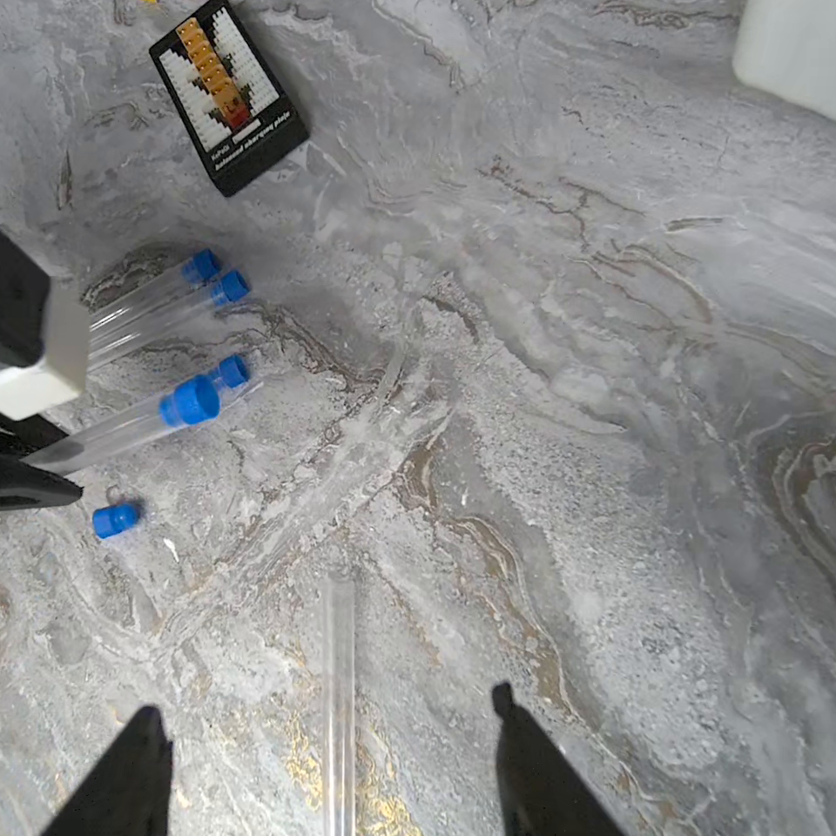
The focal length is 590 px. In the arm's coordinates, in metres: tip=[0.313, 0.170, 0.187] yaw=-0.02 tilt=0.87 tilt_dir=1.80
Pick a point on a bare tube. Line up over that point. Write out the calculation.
Bare tube: at (338, 669)
Going straight down, the gripper lands at: (458, 692)
Offset right in the picture ≈ -0.055 m
Offset up in the picture ≈ 0.009 m
Picture right, in the arm's axes = (cos(yaw), sin(yaw)) = (cos(-0.02), sin(-0.02)) = (1.000, -0.020)
Picture up, in the arm's axes = (-sin(yaw), cos(yaw)) = (0.020, 1.000)
Move = offset right × picture right + offset up × picture up = -0.055 × (1.000, -0.020) + 0.009 × (0.020, 1.000) = (-0.055, 0.010) m
Goal = tip + move = (0.313, 0.170) + (-0.055, 0.010) = (0.258, 0.180) m
Length of the move = √((-0.055)² + 0.010²) = 0.056 m
Lined up already (within 0.02 m)? 0.056 ≥ 0.02, so no
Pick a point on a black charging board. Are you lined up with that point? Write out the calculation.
Black charging board: at (228, 104)
Going straight down, the gripper lands at: (458, 692)
Offset right in the picture ≈ -0.121 m
Offset up in the picture ≈ 0.324 m
Picture right, in the arm's axes = (cos(yaw), sin(yaw)) = (cos(-0.02), sin(-0.02)) = (1.000, -0.020)
Picture up, in the arm's axes = (-sin(yaw), cos(yaw)) = (0.020, 1.000)
Move = offset right × picture right + offset up × picture up = -0.121 × (1.000, -0.020) + 0.324 × (0.020, 1.000) = (-0.115, 0.326) m
Goal = tip + move = (0.313, 0.170) + (-0.115, 0.326) = (0.198, 0.496) m
Length of the move = √((-0.115)² + 0.326²) = 0.346 m
Lined up (within 0.02 m)? 0.346 ≥ 0.02, so no
